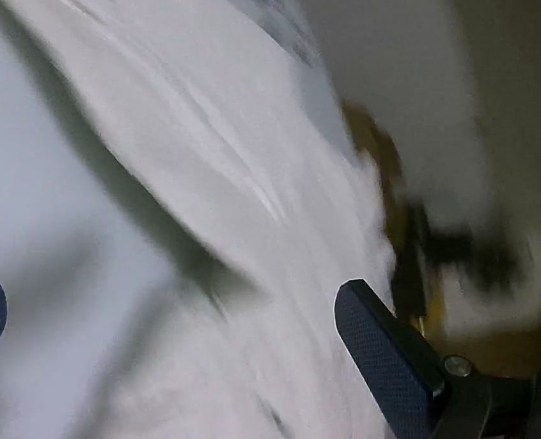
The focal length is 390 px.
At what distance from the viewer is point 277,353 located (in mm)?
280

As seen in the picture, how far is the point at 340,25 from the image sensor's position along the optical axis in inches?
69.90

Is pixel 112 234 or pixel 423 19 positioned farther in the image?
pixel 423 19

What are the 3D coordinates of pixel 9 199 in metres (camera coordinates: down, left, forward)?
(-0.006, 0.115, 0.146)

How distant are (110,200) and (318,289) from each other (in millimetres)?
226

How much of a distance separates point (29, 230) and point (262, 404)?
193 mm

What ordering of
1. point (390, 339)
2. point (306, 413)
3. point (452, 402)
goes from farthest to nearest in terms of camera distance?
point (306, 413) → point (390, 339) → point (452, 402)

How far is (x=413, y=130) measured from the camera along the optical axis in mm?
1971

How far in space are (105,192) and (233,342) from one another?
0.119 meters

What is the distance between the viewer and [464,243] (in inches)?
73.21

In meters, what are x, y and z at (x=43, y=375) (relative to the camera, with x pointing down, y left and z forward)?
(0.077, 0.100, 0.150)

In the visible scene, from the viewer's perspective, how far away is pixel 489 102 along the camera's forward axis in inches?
69.13

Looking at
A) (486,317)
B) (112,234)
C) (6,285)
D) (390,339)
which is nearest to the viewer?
(390,339)

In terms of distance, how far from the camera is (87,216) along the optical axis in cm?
18.7

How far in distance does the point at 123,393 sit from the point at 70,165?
12.6cm

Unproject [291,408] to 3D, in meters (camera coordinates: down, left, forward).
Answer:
(0.155, -0.025, 0.297)

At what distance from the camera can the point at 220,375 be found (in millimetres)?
216

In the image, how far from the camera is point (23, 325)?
145mm

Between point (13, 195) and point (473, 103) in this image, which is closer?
point (13, 195)

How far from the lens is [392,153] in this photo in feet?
6.012

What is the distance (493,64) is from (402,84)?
20.74 inches

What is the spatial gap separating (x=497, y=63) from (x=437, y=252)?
3.275 ft

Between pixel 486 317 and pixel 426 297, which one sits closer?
pixel 426 297
